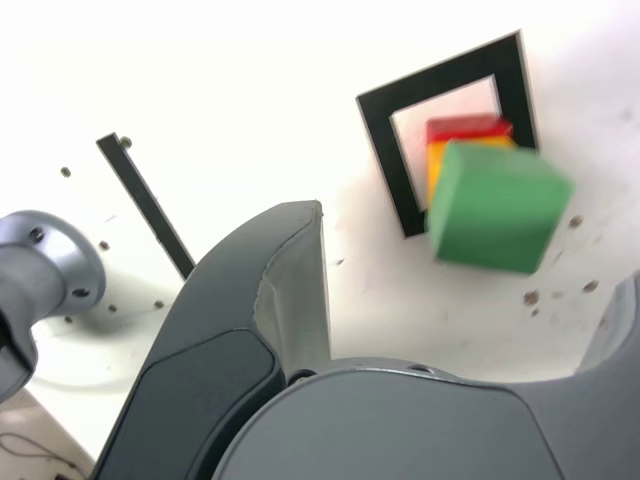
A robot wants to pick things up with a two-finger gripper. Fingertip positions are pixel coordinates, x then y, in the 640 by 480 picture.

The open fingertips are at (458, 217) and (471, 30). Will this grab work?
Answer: No

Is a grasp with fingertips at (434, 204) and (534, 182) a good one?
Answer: No

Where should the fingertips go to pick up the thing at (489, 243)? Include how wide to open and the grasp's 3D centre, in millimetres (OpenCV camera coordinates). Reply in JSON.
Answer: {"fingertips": [[399, 167], [570, 226]], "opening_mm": 85, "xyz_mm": [78, -20, 180]}

